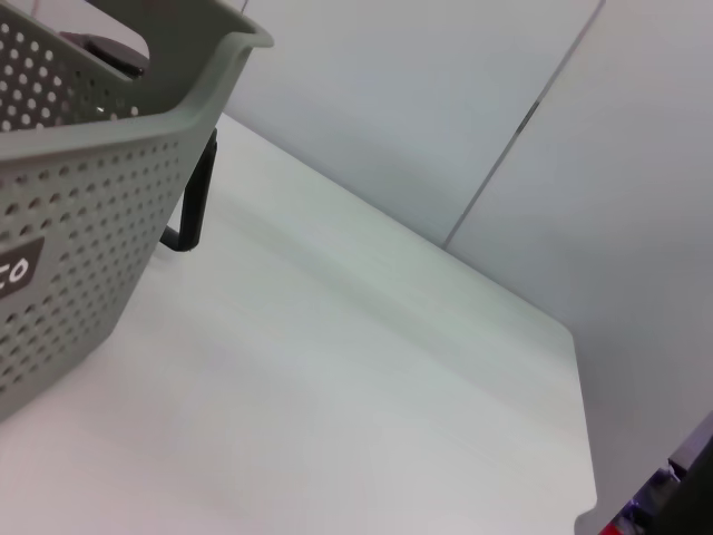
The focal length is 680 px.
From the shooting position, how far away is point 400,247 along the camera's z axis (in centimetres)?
80.0

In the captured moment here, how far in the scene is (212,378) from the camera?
40.6cm

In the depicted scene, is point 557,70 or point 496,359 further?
point 557,70

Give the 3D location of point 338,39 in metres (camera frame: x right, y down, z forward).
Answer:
(-0.014, -0.292, 0.856)

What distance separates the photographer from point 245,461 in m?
0.36

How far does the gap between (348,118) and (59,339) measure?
635 millimetres

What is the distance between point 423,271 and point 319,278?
19.8cm

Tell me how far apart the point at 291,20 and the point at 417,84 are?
0.595 ft

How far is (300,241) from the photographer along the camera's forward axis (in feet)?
2.16

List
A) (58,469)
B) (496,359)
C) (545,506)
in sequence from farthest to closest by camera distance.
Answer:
(496,359)
(545,506)
(58,469)

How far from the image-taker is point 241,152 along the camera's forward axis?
80.4cm

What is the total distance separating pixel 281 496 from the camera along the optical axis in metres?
0.35

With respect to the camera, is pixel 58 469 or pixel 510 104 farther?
pixel 510 104

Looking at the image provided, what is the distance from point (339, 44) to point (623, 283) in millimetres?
459

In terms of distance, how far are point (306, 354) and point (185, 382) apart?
0.11m

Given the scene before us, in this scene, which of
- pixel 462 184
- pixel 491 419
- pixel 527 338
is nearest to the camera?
pixel 491 419

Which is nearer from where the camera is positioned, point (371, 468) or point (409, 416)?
point (371, 468)

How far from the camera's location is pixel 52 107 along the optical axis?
15.34 inches

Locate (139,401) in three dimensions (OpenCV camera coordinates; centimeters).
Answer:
(-11.0, 6.8, 35.9)

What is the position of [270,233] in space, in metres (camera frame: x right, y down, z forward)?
(-0.074, -0.036, 0.638)

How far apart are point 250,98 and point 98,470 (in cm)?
68.6

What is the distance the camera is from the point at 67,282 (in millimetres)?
275

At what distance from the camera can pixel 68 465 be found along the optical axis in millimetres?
302
